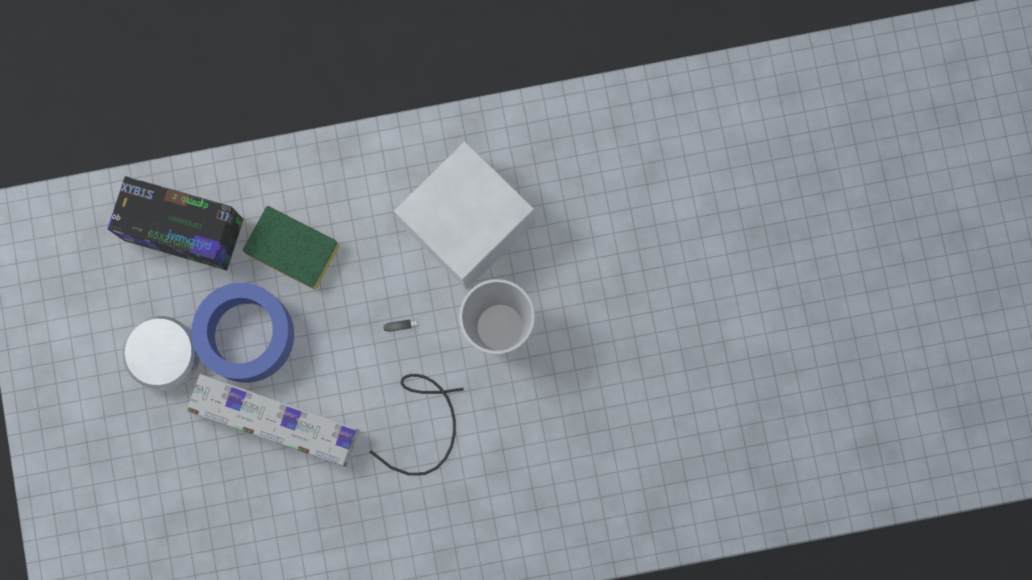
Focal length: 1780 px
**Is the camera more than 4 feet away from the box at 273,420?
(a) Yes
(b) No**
a

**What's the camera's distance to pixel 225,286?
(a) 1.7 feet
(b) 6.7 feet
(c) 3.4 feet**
b

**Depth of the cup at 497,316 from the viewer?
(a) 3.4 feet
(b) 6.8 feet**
b

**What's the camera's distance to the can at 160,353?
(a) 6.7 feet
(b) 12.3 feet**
a

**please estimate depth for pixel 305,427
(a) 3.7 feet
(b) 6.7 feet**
b

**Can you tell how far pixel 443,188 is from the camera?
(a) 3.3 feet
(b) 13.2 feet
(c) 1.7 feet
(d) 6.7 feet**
d

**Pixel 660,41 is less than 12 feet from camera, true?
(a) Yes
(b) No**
a

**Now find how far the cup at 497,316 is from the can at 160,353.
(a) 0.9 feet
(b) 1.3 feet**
b

